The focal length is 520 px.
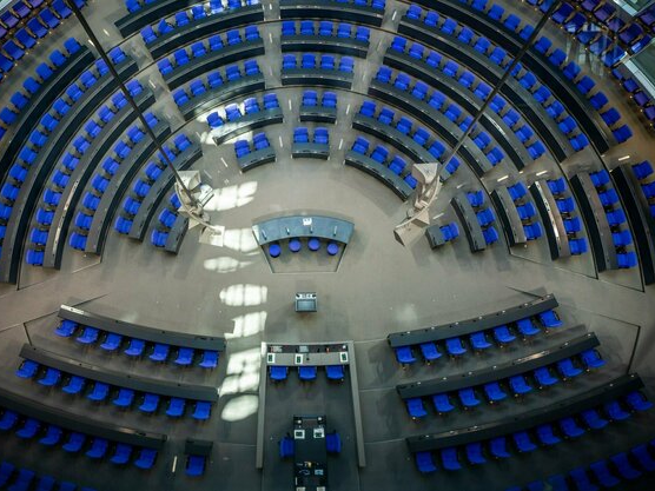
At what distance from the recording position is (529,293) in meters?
19.7

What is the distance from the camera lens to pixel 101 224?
757 inches

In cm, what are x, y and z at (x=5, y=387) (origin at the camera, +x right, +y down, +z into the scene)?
(-1157, 512, 1788)

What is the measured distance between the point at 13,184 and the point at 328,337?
13.3 metres

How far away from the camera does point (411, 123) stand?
20.4m

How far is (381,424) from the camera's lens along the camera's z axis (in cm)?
1837

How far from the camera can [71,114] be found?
19.5 meters

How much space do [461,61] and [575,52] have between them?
4266 millimetres

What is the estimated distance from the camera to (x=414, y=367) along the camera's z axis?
19.0 meters

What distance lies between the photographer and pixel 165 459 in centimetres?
1761

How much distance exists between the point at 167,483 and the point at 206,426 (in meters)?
2.20

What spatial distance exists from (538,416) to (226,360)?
10.9m

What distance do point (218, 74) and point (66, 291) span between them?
1035cm

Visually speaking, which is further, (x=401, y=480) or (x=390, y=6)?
(x=390, y=6)

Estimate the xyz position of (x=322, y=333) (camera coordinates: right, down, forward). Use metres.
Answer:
(-0.22, 3.24, 19.11)

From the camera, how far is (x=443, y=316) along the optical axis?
19452mm

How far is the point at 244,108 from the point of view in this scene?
67.6 feet

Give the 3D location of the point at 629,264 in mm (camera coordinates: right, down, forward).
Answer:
(10886, 682, 19655)

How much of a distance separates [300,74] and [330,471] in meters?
14.8
